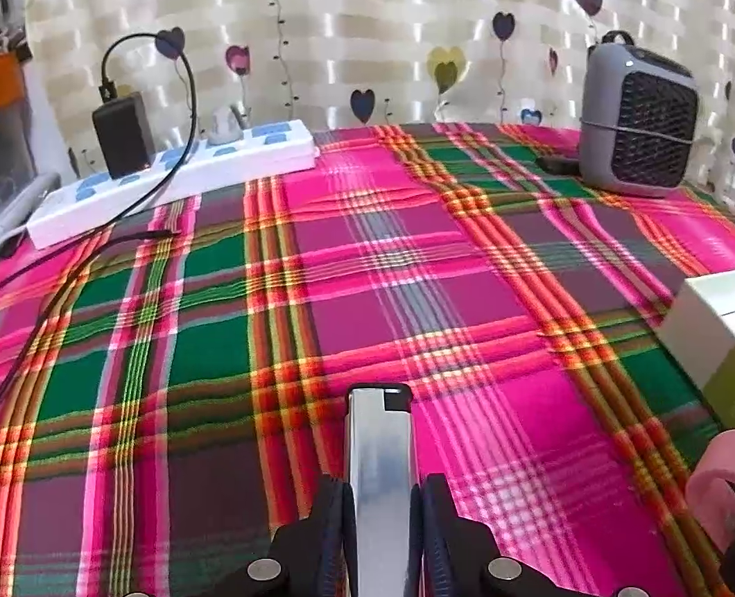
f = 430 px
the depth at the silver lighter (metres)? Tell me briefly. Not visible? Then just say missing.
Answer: Approximately 0.108 m.
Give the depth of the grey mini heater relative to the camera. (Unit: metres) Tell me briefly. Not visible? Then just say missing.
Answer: Maybe 0.270 m.
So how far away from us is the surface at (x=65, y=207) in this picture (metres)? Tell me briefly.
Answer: Maybe 0.285 m.
